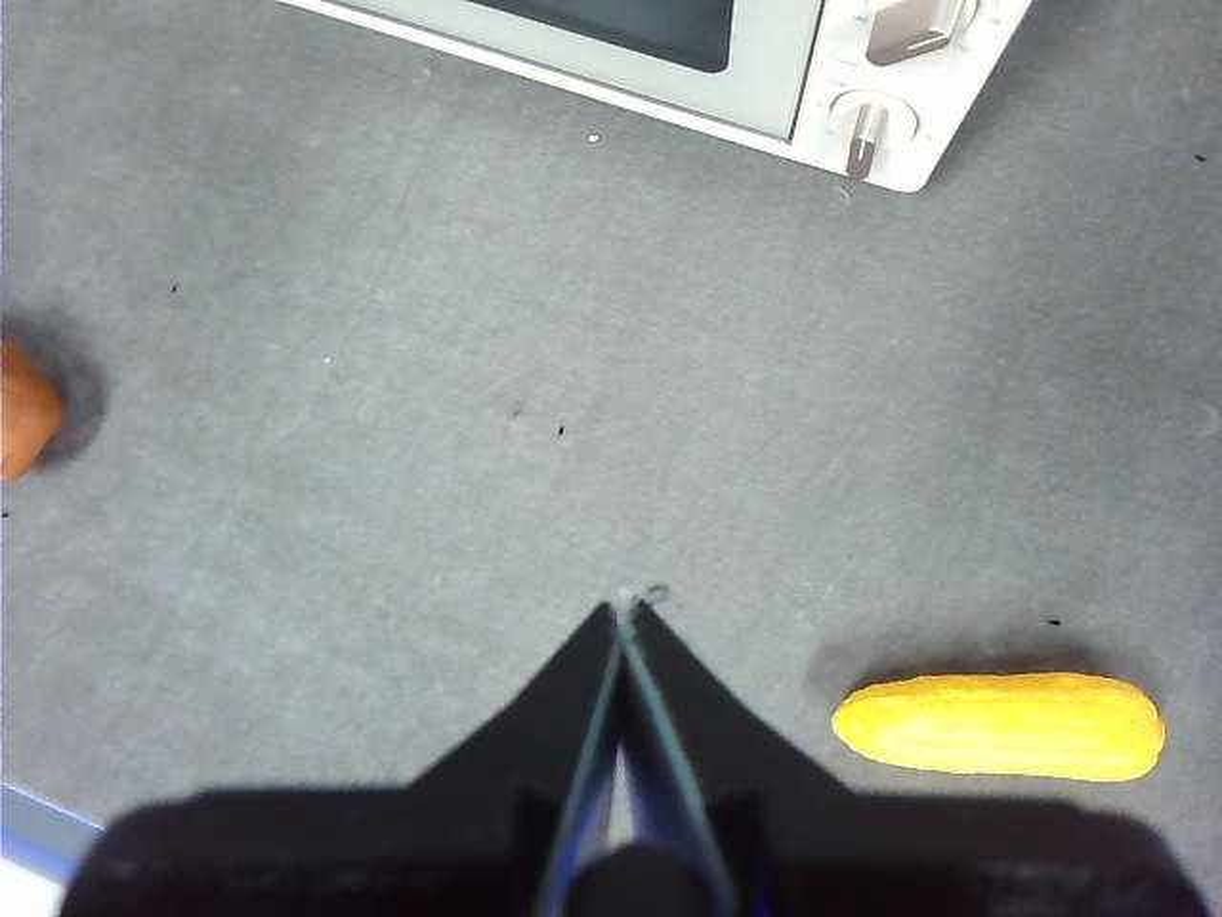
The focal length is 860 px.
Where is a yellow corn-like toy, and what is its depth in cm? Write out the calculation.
Pixel: (997, 726)
Edge pixels: (833, 712), (1165, 731)
Apparent span = √((1165 − 833)² + (731 − 712)²) = 333 px
Physical span ≈ 13.5 cm
Distance = focal length × physical span ÷ apparent span = 860 × 13.5 ÷ 333 = 34.9 cm
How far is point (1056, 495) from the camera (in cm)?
41.1
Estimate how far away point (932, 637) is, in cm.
40.3
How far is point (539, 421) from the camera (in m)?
0.429
